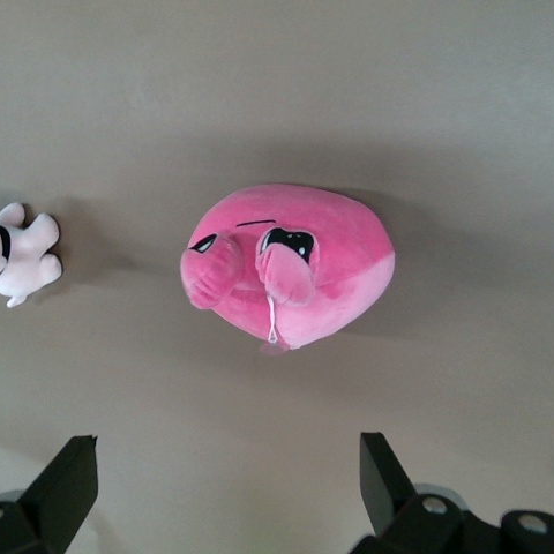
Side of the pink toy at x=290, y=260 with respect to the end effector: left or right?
right
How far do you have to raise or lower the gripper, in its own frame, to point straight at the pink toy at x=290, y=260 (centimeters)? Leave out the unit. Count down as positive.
-5.7
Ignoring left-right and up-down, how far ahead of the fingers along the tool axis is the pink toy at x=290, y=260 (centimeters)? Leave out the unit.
13.5
